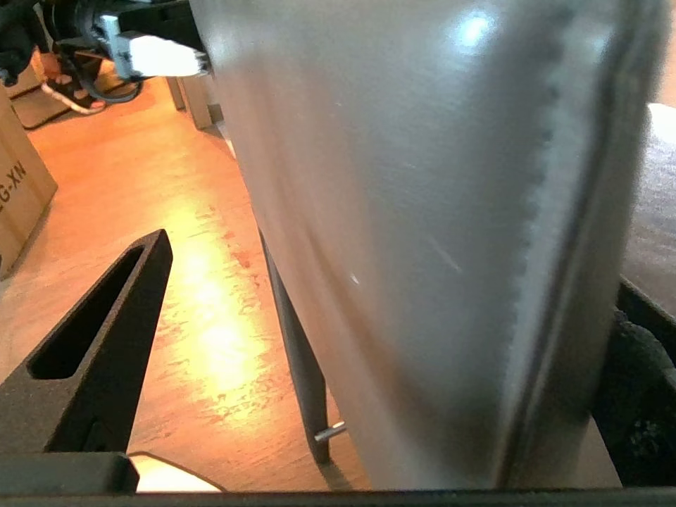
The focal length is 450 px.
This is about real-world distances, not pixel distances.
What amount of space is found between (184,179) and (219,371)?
85.9 cm

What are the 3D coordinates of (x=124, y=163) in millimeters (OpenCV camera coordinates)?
(-811, -341, 1693)

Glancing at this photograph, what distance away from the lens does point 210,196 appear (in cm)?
148.1

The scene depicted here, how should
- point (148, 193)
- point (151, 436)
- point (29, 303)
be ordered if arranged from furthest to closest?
point (148, 193) → point (29, 303) → point (151, 436)

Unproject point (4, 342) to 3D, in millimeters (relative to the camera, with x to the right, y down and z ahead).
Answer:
(-804, 215, 1053)

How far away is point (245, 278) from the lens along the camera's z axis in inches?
45.97

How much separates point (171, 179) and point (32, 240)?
1.565ft

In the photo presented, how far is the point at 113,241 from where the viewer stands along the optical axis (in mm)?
1330

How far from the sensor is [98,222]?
4.627 feet

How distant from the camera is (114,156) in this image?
5.737 ft

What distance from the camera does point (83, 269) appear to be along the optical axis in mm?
1241

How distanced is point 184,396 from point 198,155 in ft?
3.440

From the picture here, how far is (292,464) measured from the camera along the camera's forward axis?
2.567 ft

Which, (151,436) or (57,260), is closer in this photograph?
(151,436)

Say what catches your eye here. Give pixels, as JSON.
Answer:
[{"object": "slim dark stool leg", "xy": [301, 374]}, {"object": "backrest", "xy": [414, 210]}]

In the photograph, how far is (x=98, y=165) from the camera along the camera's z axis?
1.707 m

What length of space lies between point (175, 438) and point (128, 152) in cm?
129.4

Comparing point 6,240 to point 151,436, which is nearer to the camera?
point 151,436
